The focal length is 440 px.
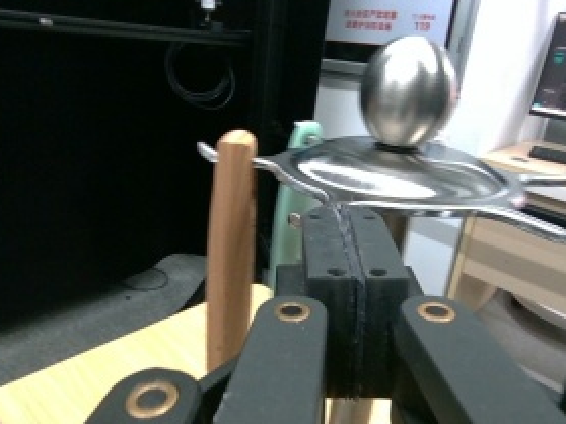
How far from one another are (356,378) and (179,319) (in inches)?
26.06

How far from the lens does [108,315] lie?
5.275ft

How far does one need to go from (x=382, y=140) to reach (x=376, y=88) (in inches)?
0.72

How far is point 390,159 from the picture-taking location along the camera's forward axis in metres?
0.146

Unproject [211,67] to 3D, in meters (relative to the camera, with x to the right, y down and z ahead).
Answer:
(-0.257, -0.525, 1.617)

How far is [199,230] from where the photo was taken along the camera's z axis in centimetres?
188.3

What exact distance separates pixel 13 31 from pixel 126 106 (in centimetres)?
37.3

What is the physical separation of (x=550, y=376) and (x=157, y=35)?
1.713 meters

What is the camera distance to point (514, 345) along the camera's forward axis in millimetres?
1631

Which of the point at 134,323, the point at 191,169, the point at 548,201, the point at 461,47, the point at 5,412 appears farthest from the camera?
the point at 191,169

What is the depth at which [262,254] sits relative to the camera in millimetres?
1757

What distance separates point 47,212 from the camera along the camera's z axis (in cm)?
140.4

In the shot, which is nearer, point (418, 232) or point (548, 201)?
point (548, 201)

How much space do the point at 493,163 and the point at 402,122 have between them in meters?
1.363

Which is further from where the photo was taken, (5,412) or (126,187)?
(126,187)

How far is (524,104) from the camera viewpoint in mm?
1557

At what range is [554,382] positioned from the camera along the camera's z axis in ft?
4.769

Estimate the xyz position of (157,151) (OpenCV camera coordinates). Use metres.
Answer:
(-0.451, -0.219, 1.604)

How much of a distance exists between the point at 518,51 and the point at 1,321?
186.1 cm

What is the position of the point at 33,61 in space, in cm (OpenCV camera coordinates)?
(-68.1, -41.1, 122.6)

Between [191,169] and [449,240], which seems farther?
[191,169]

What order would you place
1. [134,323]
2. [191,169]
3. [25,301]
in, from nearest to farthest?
[25,301] < [134,323] < [191,169]

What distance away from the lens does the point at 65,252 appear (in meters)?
1.496
